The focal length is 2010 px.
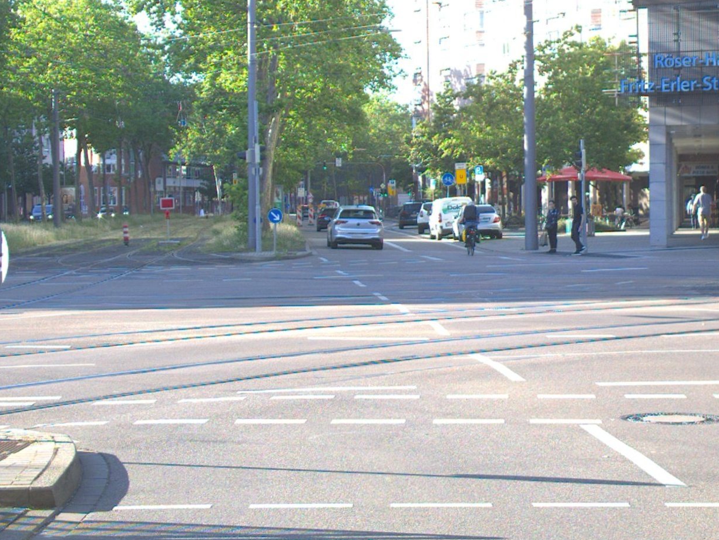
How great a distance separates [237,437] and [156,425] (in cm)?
102

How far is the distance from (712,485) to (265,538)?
299 centimetres

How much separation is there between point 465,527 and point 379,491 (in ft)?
4.46

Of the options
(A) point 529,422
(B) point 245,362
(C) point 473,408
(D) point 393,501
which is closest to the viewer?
(D) point 393,501

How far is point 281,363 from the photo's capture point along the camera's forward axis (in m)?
20.0

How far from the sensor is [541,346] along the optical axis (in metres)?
21.6

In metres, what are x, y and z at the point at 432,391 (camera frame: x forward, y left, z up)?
(16.61, -0.61, -1.00)

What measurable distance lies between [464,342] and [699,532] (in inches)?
514

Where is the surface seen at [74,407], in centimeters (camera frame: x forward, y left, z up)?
(1603, 225, -108)

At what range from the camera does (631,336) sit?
910 inches

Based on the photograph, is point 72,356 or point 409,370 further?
point 72,356

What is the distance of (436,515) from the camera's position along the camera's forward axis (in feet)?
33.1

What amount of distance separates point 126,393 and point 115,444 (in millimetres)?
4052

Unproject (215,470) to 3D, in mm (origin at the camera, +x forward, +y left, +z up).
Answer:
(11818, 842, -1162)

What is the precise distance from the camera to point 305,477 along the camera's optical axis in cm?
1152

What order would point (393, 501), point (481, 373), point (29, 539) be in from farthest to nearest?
point (481, 373) → point (393, 501) → point (29, 539)

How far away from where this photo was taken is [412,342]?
893 inches

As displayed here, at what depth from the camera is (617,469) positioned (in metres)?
11.8

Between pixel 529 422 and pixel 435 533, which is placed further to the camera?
pixel 529 422

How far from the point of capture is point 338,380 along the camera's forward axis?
18.0 m

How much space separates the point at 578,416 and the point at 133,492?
187 inches

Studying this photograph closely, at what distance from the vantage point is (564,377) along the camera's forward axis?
700 inches

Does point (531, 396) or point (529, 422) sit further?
point (531, 396)
